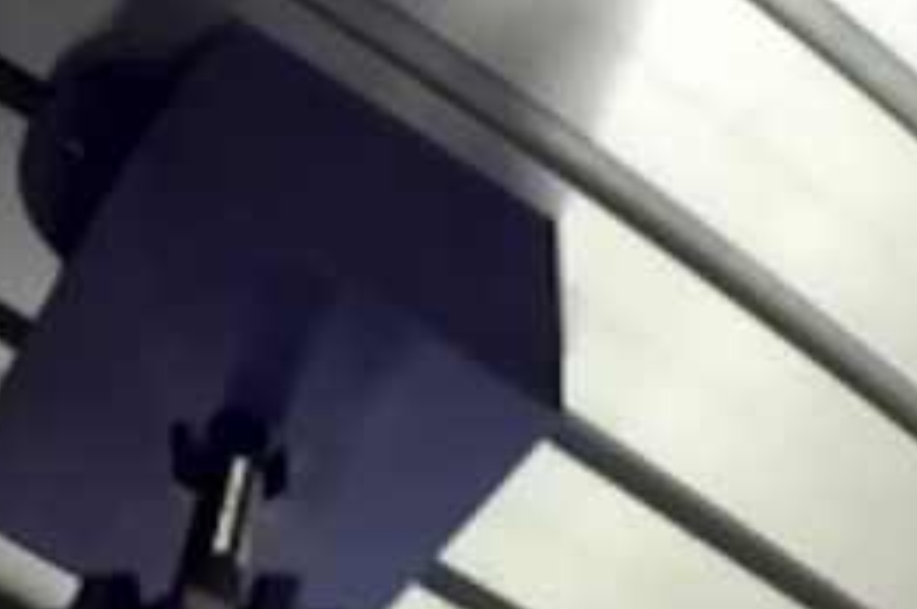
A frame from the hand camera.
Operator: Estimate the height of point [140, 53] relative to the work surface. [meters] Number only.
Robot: 0.00
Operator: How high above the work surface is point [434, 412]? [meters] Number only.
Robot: 0.07
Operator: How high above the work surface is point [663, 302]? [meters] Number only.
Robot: 0.00
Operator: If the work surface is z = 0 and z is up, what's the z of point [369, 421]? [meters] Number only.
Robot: 0.07
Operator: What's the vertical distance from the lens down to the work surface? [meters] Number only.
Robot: 0.24
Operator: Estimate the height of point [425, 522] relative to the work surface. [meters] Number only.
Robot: 0.07
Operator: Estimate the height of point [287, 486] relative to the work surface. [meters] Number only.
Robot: 0.07
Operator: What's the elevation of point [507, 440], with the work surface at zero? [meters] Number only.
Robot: 0.07
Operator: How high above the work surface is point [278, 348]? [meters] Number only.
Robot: 0.07
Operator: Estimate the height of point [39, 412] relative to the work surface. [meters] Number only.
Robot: 0.07
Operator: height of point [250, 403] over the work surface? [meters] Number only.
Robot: 0.07
